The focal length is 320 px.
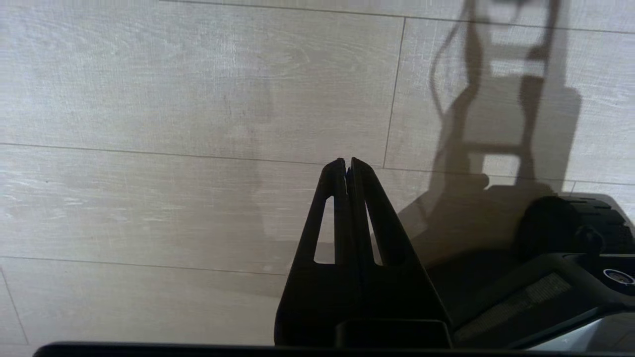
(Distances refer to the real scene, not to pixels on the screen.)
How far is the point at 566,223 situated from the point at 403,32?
309 millimetres

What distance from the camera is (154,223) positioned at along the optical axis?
19.96 inches

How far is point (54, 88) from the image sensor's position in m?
0.433

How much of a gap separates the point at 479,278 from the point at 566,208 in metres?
0.141

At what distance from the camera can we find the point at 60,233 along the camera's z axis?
520 mm

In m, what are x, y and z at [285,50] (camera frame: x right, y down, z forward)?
(-0.045, -0.166, 0.410)

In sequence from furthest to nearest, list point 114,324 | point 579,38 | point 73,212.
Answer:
1. point 114,324
2. point 73,212
3. point 579,38

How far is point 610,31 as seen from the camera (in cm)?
39.5

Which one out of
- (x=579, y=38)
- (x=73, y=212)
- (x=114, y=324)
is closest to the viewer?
(x=579, y=38)

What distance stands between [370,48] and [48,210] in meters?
0.546

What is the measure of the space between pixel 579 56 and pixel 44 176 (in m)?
0.760

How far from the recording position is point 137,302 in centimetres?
57.0

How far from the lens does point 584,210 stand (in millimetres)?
391

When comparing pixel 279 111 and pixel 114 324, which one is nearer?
pixel 279 111

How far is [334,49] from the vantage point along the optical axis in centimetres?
40.8

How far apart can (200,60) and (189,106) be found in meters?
0.064

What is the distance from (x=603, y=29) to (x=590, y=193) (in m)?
0.225

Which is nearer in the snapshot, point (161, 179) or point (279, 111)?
point (279, 111)

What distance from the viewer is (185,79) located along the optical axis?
0.425 meters

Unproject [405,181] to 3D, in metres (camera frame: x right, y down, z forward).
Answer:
(0.124, 0.000, 0.472)

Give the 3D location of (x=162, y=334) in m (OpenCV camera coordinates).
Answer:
(-0.294, 0.287, 0.598)

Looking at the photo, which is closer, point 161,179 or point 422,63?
point 422,63

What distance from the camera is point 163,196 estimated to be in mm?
489
